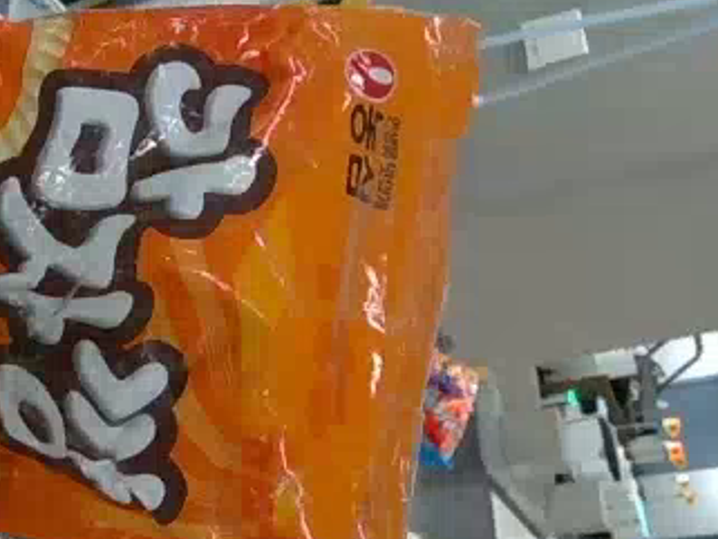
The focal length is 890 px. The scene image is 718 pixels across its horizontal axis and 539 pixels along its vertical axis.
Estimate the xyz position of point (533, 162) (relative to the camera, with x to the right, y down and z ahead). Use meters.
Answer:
(0.327, -0.204, 1.713)

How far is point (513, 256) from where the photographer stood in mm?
1842

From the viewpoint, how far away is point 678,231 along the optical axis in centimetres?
179.8

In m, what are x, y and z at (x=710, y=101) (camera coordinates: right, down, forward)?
(0.616, -0.297, 1.621)

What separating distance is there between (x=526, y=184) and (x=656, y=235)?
307 mm

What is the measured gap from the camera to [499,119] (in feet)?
5.81

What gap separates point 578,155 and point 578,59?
196 millimetres

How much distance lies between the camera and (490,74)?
71.93 inches

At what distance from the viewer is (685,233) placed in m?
1.81

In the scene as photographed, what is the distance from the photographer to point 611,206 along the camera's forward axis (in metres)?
1.72

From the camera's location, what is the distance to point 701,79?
1.64 metres

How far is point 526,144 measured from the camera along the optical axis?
1729 millimetres

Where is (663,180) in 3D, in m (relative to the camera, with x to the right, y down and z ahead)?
(0.546, -0.162, 1.654)

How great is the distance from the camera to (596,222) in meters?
1.76
